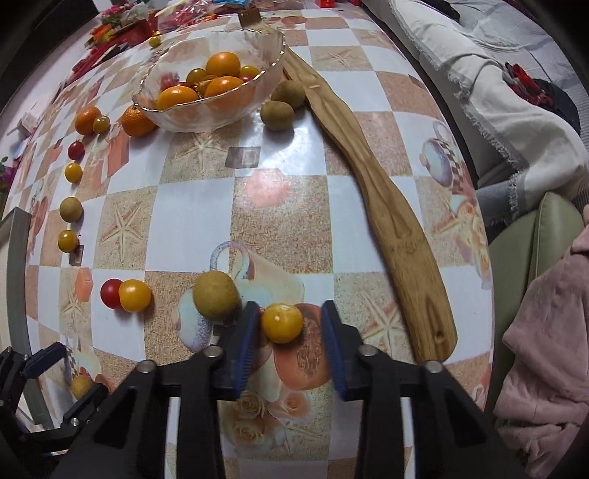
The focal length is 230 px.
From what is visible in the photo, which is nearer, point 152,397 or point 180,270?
point 152,397

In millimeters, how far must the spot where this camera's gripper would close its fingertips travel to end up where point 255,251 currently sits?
43

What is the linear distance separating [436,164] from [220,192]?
0.527 feet

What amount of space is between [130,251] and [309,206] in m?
0.13

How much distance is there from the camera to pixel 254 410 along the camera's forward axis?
113 mm

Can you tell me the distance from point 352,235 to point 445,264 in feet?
0.22

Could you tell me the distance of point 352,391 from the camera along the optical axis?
60mm

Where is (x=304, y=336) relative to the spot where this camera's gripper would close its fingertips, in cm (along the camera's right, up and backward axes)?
(0.8, -1.2, 0.6)

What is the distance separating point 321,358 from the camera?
0.12 m

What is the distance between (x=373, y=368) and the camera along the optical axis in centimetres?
6.4

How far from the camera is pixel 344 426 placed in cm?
10.9

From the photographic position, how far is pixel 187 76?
15.1cm

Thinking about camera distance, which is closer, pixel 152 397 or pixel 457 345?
pixel 152 397

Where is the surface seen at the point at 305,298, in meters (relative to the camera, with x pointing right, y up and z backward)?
(0.010, -0.027, -0.128)

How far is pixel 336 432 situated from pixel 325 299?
91 mm

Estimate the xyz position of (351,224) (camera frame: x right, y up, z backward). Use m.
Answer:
(0.039, 0.017, -0.137)

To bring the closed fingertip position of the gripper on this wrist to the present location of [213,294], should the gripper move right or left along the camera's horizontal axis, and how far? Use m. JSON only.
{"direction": "left", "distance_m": 0.040}

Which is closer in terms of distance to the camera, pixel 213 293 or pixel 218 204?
pixel 213 293

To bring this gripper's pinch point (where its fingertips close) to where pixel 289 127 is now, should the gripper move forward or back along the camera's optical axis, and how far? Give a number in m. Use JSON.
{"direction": "forward", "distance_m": 0.026}

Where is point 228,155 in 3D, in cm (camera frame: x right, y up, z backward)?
(-4.5, 7.0, -15.1)

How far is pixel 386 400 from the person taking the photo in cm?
4.9

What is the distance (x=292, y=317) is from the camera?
0.11 metres

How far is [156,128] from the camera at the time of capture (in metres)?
0.16

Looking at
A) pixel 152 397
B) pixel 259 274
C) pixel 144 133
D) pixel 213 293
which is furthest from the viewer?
pixel 144 133

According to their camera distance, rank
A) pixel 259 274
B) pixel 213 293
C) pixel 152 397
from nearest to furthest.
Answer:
pixel 152 397
pixel 213 293
pixel 259 274

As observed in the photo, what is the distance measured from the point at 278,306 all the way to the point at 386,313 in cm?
6.6
